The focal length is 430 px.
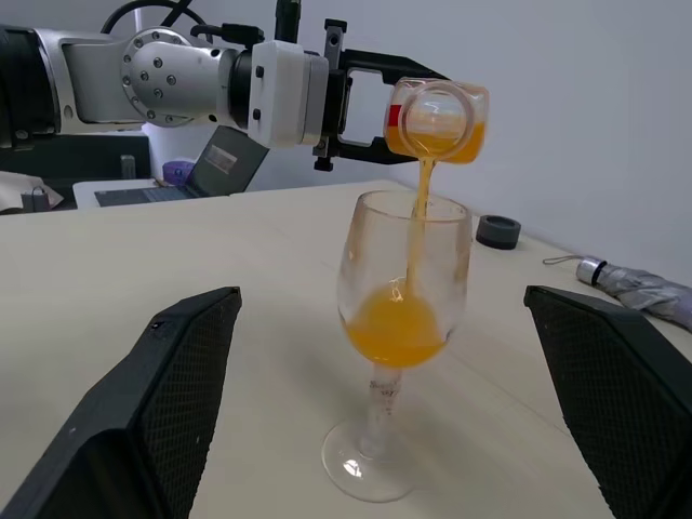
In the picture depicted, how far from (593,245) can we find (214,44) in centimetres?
62.5

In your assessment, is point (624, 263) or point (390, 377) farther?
point (624, 263)

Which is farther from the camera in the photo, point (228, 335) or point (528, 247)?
point (528, 247)

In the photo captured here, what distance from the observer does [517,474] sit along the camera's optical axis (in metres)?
0.290

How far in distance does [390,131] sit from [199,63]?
13.1 cm

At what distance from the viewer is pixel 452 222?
218 mm

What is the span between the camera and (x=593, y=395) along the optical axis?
0.076 metres

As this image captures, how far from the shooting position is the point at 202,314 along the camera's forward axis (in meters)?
0.080

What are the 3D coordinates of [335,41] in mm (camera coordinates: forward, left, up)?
(259, 2, 132)

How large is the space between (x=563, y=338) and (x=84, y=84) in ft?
1.002

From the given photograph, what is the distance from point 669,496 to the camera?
6.1 cm

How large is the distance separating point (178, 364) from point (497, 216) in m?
0.717

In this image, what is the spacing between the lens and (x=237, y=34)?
0.909ft

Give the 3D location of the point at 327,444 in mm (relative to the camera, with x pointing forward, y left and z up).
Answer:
(297, 8, -130)

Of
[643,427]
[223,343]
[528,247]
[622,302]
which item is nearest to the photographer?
[643,427]

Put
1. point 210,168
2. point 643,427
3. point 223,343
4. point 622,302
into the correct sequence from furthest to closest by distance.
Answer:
1. point 210,168
2. point 622,302
3. point 223,343
4. point 643,427

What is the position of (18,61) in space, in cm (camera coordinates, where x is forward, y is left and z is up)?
(24.7, 18.6, 11.5)

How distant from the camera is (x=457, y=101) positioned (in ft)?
0.769

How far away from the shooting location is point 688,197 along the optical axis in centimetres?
56.1

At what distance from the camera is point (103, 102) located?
278 millimetres

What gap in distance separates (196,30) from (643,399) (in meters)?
0.307

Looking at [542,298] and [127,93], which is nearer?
[542,298]

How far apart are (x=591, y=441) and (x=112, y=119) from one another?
31.2cm
